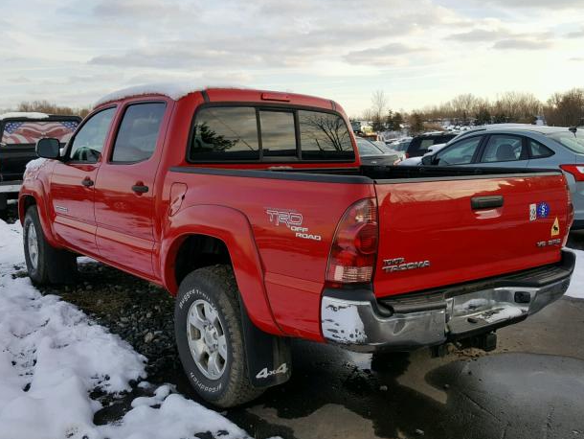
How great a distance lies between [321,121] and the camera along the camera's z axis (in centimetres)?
458

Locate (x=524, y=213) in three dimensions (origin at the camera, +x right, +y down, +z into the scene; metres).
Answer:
(1.33, -0.04, 3.03)

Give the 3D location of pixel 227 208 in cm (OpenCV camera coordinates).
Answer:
(-36, -6, 294)

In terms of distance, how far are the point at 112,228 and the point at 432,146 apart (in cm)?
1461

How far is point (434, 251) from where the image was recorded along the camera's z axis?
2647 mm

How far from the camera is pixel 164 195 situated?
3.51m

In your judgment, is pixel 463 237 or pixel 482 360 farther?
pixel 482 360

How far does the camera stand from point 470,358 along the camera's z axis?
3902mm

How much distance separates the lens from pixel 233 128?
12.8 feet

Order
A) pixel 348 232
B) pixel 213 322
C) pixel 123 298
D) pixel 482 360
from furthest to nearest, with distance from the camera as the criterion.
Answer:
1. pixel 123 298
2. pixel 482 360
3. pixel 213 322
4. pixel 348 232

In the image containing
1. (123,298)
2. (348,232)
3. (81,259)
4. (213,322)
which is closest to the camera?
(348,232)

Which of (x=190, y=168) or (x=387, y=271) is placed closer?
(x=387, y=271)

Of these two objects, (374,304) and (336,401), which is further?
(336,401)

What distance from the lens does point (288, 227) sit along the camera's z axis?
2603 mm

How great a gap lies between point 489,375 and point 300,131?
233cm

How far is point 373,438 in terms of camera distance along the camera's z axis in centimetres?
290

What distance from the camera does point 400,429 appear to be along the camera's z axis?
2.98m

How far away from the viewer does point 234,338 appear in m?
3.02

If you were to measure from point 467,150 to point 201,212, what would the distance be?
269 inches

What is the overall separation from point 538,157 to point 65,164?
243 inches

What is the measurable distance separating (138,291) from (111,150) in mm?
1858

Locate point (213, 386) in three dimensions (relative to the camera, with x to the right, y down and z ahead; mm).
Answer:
(-473, 1013, 3193)

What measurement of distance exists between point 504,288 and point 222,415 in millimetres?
1787
